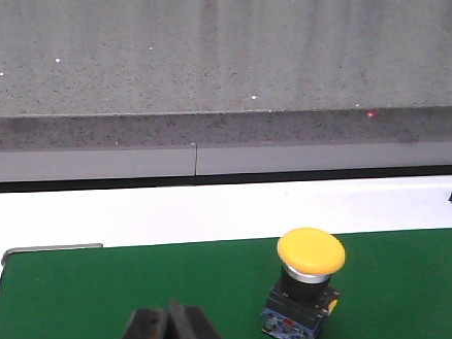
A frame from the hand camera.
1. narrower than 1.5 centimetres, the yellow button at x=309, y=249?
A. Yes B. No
B.
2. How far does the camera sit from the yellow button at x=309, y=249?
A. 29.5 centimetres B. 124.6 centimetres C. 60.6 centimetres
A.
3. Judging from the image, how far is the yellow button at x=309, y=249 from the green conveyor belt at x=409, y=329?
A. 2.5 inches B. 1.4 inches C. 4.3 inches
C.
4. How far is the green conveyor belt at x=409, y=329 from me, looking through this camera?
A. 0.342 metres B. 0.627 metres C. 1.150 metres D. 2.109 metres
A.
